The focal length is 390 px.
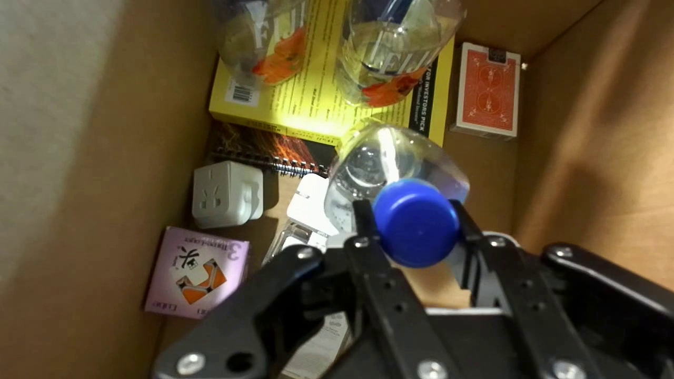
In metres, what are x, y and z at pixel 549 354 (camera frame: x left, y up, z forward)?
(-0.039, -0.031, 0.073)

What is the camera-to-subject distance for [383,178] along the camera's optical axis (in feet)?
0.625

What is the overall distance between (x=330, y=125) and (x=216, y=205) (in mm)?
115

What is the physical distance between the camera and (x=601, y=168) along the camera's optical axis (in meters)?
0.285

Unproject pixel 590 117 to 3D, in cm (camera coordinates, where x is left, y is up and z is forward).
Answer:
(-19.7, 5.8, 30.4)

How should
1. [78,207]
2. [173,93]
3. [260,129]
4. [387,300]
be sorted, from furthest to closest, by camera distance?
[260,129] → [173,93] → [78,207] → [387,300]

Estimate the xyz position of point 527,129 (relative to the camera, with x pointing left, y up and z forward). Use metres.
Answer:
(-0.187, 0.061, 0.383)

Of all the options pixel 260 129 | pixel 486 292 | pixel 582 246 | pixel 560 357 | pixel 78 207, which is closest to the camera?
pixel 560 357

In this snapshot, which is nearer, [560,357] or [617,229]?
[560,357]

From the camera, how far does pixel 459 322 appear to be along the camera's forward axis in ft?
0.308

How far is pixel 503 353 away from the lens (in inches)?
3.30

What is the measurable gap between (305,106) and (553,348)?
0.287 metres

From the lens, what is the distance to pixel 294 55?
291 mm

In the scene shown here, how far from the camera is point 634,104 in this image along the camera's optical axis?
26.5 centimetres

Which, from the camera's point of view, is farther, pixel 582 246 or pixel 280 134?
pixel 280 134

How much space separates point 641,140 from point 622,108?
0.106ft

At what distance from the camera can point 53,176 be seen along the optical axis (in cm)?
14.8

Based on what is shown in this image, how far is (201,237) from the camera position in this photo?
0.283m

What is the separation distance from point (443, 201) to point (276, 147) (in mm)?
226

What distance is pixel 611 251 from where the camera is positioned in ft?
0.851

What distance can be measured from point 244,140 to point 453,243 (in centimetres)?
24.4

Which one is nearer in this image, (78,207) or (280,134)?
(78,207)

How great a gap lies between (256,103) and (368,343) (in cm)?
27.5
